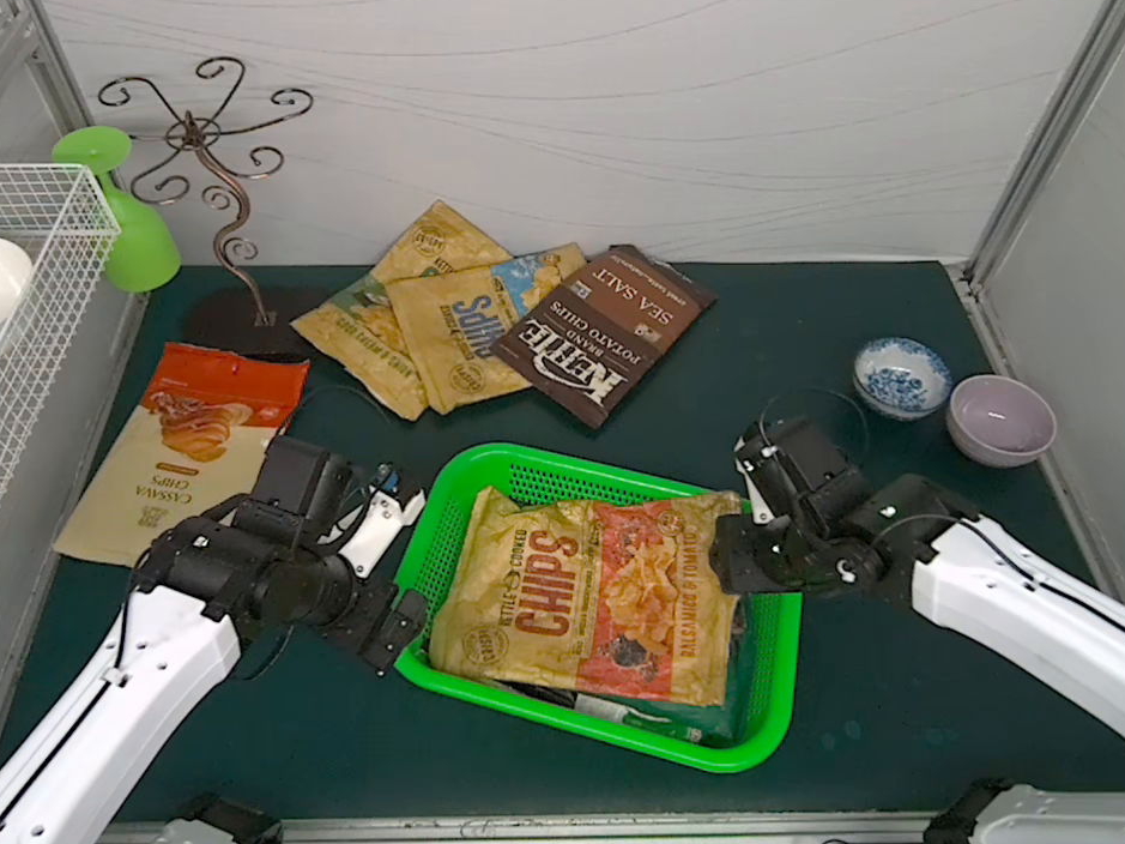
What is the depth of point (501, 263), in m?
1.238
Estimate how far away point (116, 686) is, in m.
0.475
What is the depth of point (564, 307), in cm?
116.6
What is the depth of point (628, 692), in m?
0.811
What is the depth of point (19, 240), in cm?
73.7
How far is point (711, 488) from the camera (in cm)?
90.4
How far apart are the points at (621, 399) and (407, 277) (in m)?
0.354
